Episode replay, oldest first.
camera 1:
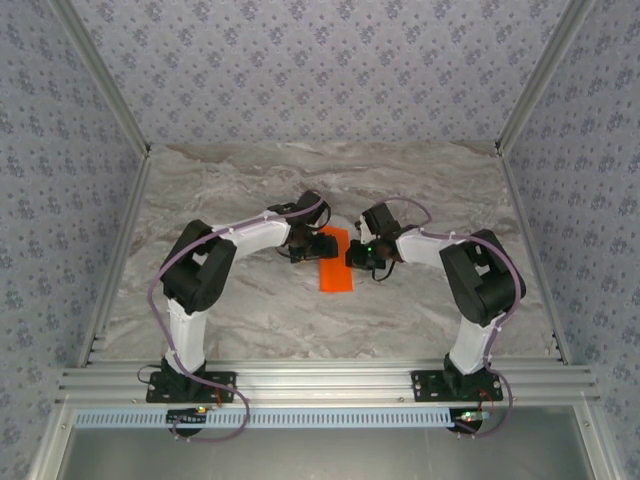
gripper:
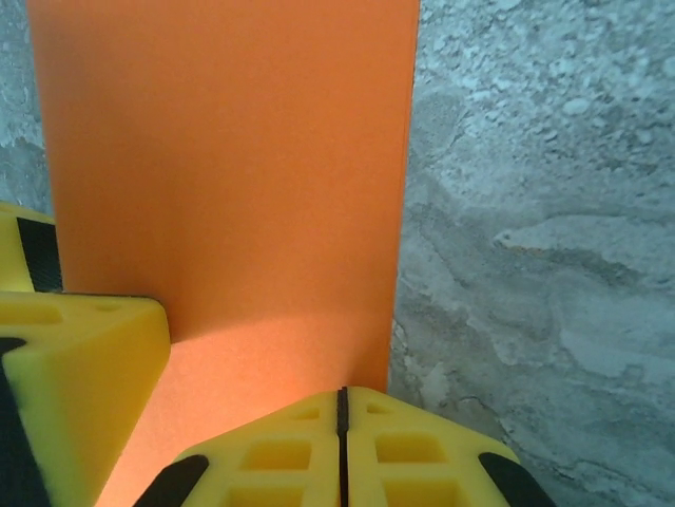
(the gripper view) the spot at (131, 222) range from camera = 10 centimeters.
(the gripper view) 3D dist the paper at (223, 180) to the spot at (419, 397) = 6 centimeters.
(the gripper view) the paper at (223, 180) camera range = 9 centimeters.
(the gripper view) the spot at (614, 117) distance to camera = 6 centimeters.
